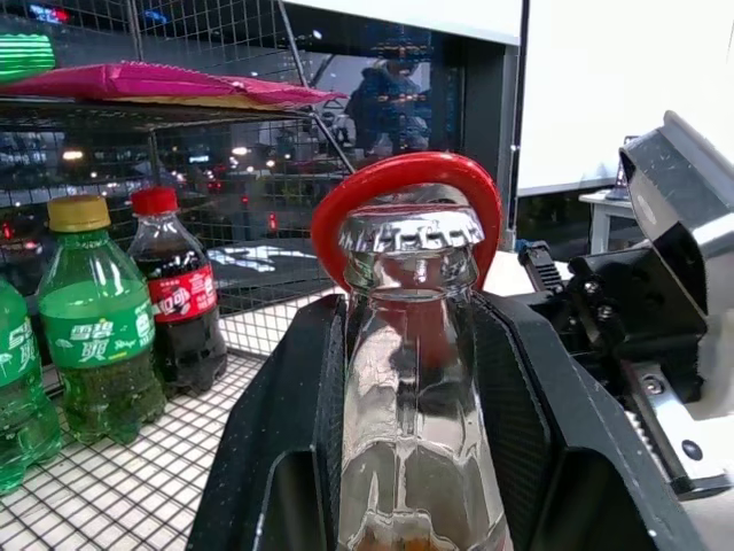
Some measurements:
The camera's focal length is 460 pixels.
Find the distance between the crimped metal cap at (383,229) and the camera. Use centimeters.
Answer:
8.2 centimeters
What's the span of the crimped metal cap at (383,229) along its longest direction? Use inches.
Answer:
1.0 inches
